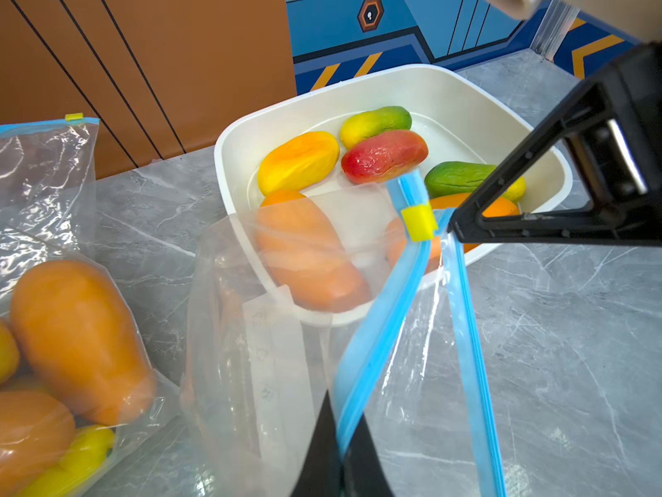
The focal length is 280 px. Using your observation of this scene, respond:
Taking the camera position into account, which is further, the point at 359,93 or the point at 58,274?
the point at 359,93

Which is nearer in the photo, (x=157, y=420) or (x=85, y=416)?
(x=85, y=416)

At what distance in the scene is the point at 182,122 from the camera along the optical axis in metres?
0.431

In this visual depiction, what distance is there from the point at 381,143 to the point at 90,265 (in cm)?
33.9

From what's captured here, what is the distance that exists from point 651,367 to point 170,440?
0.454 meters

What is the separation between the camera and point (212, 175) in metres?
0.413

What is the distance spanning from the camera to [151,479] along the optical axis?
235 millimetres

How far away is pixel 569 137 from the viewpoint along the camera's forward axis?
0.354ft

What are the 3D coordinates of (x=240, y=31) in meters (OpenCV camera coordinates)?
(-0.121, -0.274, 0.375)

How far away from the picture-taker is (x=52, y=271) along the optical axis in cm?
25.0

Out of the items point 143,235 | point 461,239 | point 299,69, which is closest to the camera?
point 461,239

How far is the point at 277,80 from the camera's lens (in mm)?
443

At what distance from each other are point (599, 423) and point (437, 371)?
0.144 meters

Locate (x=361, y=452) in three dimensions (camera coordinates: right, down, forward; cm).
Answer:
(0.7, 4.5, 6.6)

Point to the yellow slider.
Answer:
(418, 222)

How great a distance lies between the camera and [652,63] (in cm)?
8.7

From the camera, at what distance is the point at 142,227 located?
0.366m

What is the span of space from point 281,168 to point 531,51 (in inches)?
25.15
